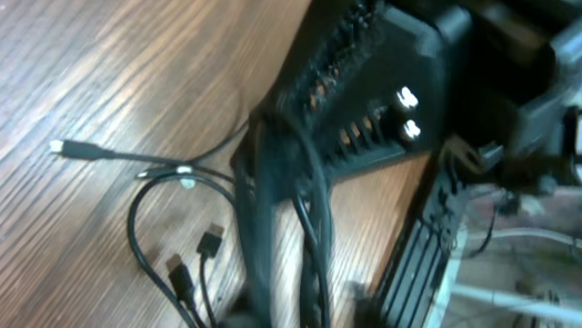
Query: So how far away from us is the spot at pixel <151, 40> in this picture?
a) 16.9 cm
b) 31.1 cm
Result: b
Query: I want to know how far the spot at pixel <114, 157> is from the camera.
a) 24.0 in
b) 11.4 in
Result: b
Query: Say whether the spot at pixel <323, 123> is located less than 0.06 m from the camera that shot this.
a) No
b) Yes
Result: a
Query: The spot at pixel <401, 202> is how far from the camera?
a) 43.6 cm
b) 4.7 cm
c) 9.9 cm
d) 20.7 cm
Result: a
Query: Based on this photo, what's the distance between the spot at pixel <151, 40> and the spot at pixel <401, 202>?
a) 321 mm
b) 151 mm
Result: a
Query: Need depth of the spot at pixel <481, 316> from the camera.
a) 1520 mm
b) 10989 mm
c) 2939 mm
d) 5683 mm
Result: a
